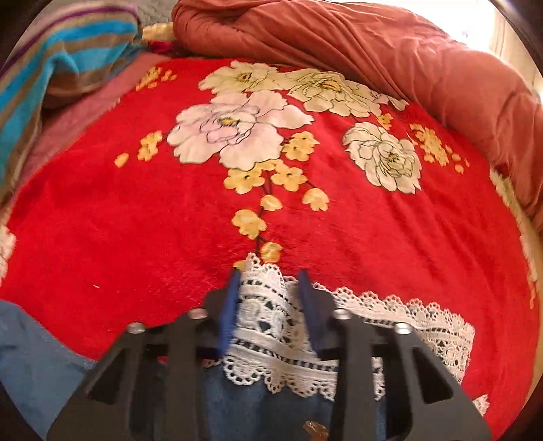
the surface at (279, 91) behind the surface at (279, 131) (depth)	6 cm
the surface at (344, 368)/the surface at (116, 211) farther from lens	the surface at (116, 211)
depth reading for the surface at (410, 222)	16 cm
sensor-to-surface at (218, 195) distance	16 cm
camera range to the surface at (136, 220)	14 cm
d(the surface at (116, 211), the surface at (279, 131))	18 cm
